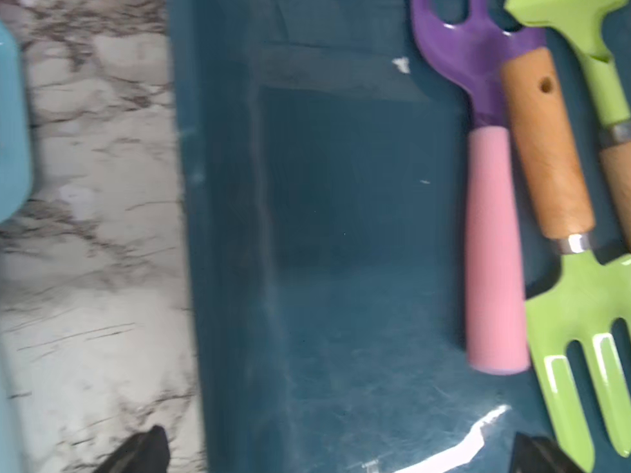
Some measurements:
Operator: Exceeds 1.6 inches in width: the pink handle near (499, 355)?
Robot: no
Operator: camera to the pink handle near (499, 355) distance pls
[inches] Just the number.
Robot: 7.3
